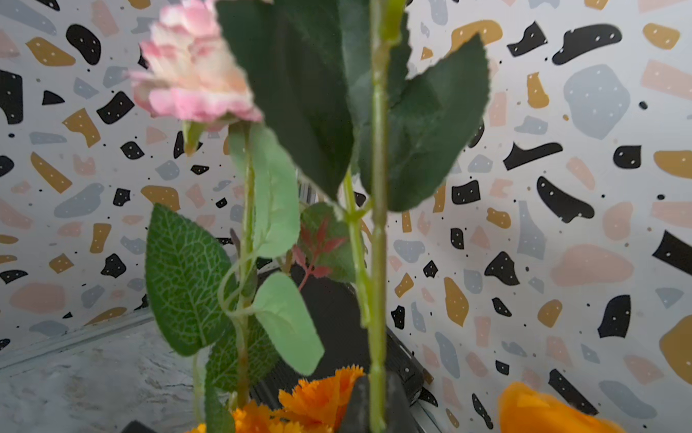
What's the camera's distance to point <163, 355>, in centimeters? Approximately 54.8cm.
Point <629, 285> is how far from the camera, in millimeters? Approximately 300mm.
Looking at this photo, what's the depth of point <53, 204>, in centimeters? Approximately 50.6cm.
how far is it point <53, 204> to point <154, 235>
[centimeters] Approximately 48.8cm.
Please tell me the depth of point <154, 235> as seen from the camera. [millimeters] Approximately 139mm.
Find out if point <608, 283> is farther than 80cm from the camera No.
